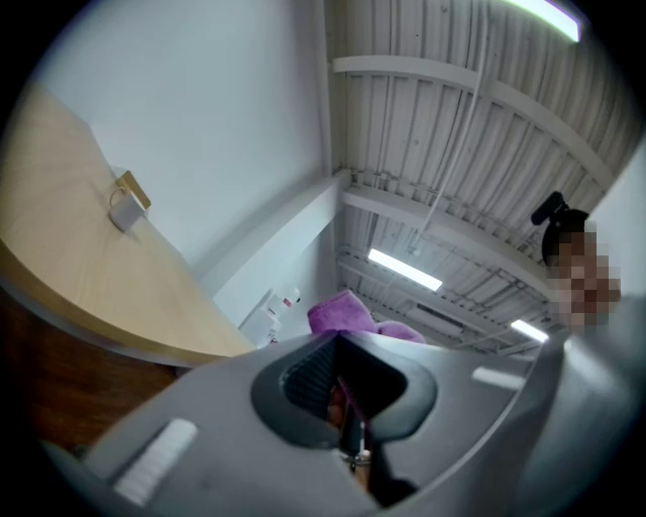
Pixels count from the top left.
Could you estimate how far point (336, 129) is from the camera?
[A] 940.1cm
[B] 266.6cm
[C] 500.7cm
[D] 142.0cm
[D]
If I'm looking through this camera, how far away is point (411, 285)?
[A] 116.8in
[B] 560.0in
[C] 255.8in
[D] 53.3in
[A]
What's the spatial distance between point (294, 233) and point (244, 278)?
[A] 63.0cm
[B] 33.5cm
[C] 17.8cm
[A]
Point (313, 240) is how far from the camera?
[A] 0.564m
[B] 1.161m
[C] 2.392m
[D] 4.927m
[C]
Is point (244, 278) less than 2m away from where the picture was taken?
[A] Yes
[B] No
[A]
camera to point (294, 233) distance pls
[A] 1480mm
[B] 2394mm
[A]
